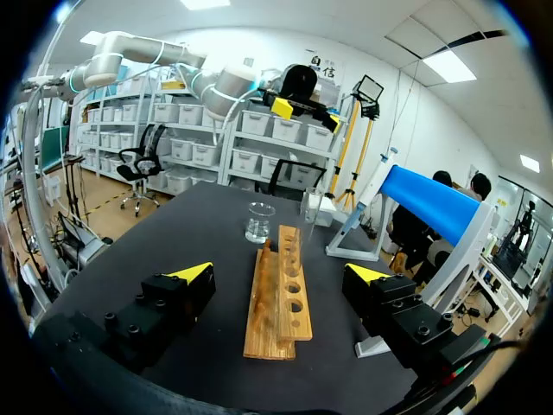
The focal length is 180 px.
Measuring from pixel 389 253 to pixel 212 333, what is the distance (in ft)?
7.909

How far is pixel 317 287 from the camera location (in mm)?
332

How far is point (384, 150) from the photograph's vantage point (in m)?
2.216

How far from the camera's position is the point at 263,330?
20.7cm

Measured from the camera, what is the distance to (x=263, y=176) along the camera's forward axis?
1915 millimetres

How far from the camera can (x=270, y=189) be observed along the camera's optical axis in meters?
1.495

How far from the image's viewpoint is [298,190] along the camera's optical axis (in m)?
1.907

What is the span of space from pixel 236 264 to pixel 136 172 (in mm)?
1746

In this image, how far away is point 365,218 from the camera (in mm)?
2560

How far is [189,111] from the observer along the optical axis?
66.09 inches

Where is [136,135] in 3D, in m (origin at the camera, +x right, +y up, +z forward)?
(-1.900, 0.881, 1.729)

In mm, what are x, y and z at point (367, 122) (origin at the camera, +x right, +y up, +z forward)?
(1185, 1078, 2099)

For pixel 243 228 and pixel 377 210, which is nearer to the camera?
pixel 243 228

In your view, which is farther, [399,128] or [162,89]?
[399,128]

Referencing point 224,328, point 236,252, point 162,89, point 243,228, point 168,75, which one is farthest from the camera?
point 168,75

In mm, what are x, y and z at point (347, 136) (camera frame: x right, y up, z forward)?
(659, 641, 1610)

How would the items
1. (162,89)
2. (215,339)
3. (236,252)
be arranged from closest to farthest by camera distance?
(215,339) < (236,252) < (162,89)

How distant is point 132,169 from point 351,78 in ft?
9.398

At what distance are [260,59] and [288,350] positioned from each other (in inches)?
106.53

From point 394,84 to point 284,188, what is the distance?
89.50 inches

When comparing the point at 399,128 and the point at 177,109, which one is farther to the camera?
the point at 399,128

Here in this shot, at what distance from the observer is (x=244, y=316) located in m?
0.237

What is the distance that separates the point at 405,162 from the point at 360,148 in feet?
2.755
